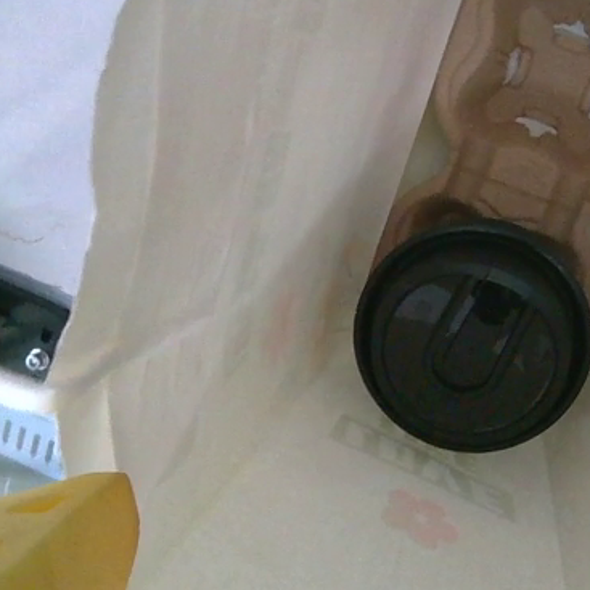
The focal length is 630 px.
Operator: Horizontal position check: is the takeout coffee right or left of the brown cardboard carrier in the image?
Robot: left
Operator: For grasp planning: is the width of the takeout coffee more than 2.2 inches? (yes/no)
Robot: yes
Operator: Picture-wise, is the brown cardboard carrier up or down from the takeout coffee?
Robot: up
